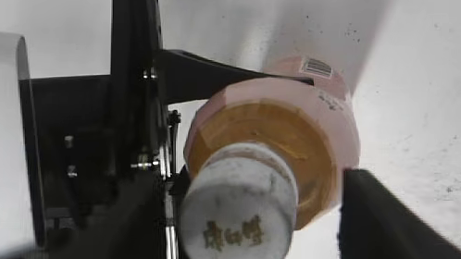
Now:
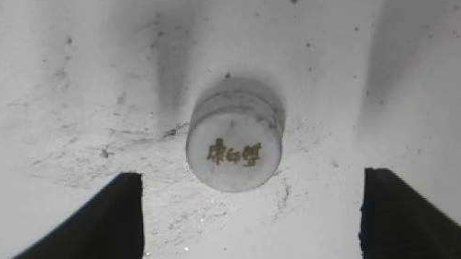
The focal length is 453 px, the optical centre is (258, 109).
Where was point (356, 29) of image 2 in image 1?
out of view
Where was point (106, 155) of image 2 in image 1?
[448, 190]
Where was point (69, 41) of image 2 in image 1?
[456, 138]
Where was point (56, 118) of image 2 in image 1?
[433, 168]
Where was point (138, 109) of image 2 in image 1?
out of view
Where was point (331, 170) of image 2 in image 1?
out of view
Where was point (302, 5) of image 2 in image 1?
out of view
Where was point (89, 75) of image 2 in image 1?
[458, 153]
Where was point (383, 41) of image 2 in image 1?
out of view
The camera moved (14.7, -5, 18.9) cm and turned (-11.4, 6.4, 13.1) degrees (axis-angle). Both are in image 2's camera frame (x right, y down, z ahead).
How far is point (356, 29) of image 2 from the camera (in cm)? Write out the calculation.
In image 1: out of view, so can't triangulate
Depth by eye ≈ 12.8 cm
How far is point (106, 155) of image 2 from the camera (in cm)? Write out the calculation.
In image 1: (448, 190)
Lens distortion: small
Without the rotation = (448, 190) rotated by (11.4, -6.4, -13.1) degrees = (393, 61)
Disparity in x = 393 − 106 = 287 px
Pixels from centre = 393 − 258 = 135 px
Depth = (focal length × move right − pixels from centre × move ahead) / disparity = (453 × 14.7 − 135 × 18.9) / 287 = (6659.1 − 2551.5) / 287 = 4107.6 / 287 = 14.3 cm
